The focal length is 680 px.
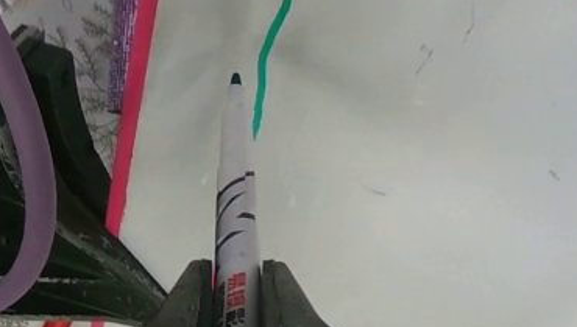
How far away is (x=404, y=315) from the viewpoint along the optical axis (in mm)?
251

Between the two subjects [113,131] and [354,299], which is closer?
[354,299]

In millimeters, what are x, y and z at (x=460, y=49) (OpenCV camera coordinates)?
(47, -31, 190)

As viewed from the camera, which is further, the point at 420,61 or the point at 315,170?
the point at 315,170

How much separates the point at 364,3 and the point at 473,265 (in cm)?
9.9

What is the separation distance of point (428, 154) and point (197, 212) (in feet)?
0.28

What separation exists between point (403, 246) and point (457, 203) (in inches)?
1.01

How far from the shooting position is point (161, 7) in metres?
0.20

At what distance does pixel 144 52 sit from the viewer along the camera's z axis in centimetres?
20.9

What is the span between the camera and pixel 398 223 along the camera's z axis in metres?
0.23

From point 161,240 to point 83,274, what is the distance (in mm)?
35

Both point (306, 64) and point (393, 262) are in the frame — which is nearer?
point (306, 64)

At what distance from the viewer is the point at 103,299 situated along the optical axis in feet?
0.88

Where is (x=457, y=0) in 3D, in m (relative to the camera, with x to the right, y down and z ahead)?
(0.044, -0.043, 0.183)

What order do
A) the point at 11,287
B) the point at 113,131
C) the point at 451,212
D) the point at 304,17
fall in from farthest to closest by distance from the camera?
the point at 113,131, the point at 451,212, the point at 304,17, the point at 11,287

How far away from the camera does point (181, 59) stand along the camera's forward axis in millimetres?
208

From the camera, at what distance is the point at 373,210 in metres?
0.23

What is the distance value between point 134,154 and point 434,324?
126 mm

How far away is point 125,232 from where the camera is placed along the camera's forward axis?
25.7 cm

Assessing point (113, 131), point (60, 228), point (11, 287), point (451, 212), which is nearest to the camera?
point (11, 287)

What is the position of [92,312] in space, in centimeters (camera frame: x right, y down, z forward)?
(-8.1, 6.2, 27.2)

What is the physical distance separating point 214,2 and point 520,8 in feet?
0.27

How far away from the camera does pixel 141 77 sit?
214mm
